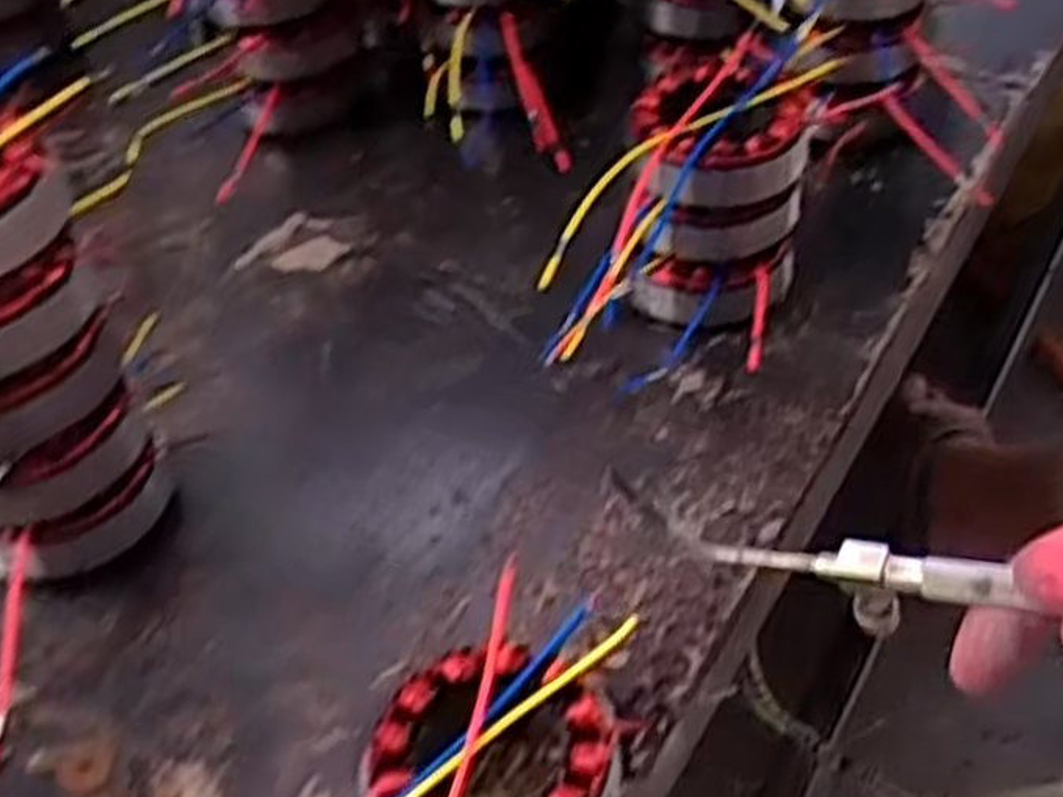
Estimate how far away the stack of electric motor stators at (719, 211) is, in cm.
63.6
